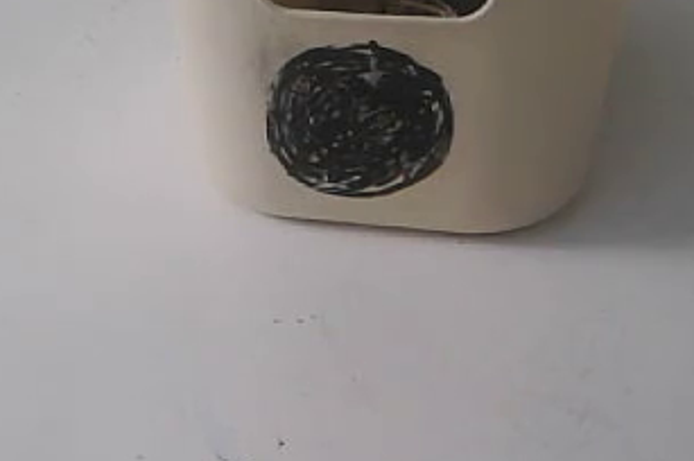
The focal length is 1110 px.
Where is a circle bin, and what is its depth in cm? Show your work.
Position in the image: (450, 125)
Opposite edges: (175, 18), (622, 18)
Apparent span = 622 - 175 = 447 px
Actual span ≈ 15.2 cm
Distance = focal length · actual span / apparent span = 1110 · 15.2 / 447 = 37.7 cm
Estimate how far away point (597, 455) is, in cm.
33.2
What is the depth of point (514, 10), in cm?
35.1
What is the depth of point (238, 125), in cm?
40.8
